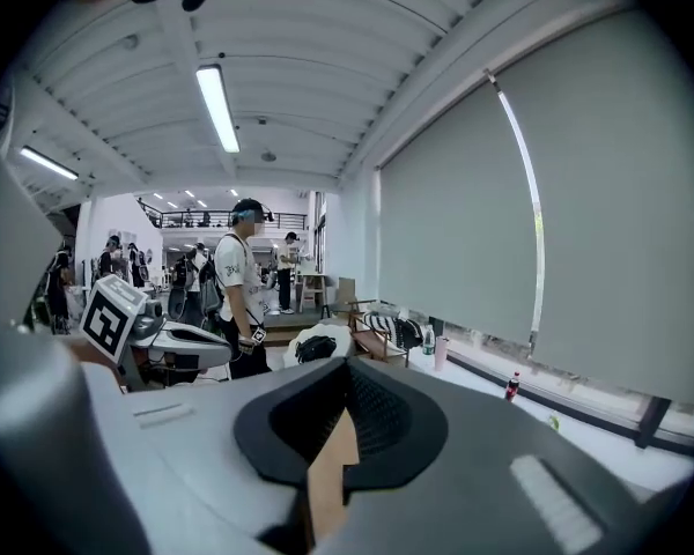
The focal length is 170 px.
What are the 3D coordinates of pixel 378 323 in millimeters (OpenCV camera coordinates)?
(253, 365, 1355)

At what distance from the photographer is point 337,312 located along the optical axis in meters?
2.672

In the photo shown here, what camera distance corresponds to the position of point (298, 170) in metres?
2.920

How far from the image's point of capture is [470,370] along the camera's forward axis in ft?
3.585

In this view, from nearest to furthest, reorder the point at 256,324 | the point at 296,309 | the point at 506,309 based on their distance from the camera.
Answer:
the point at 506,309
the point at 256,324
the point at 296,309

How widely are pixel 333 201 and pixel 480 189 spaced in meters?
3.144

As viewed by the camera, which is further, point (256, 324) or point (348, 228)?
point (348, 228)

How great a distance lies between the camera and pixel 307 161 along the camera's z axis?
262.8cm

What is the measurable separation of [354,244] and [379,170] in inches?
45.28

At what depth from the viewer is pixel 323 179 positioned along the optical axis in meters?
3.127

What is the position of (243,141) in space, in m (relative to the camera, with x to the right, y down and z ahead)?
(-1.491, -1.945, 1.918)

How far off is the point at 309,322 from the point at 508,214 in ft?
9.810

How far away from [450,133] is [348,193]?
197.3 cm

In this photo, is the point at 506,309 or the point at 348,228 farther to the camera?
the point at 348,228

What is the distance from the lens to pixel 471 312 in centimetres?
106.9

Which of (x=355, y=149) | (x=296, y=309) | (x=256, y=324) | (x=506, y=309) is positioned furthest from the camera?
(x=296, y=309)

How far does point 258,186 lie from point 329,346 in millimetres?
3011

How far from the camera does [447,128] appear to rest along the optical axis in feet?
3.640

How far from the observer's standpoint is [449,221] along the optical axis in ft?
4.067

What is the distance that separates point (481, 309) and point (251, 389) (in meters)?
1.335

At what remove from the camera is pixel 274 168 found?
2.779 meters

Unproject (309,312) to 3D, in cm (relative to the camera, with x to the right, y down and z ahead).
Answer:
(-77.1, 72.3, 350.2)

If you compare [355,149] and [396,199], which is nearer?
[396,199]
